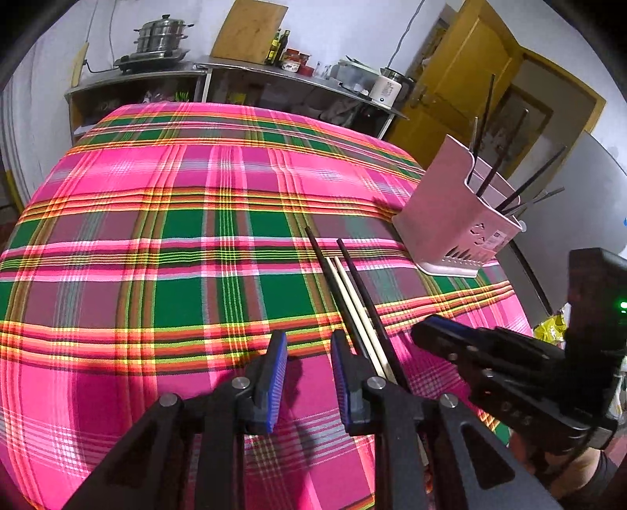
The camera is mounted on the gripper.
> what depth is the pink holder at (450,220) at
~22.0 centimetres.
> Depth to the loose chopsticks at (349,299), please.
~19.6 centimetres.
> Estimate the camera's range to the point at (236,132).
~31.3 centimetres.
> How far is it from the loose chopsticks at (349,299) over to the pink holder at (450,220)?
~14.2 centimetres.
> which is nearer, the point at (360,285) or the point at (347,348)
The point at (347,348).
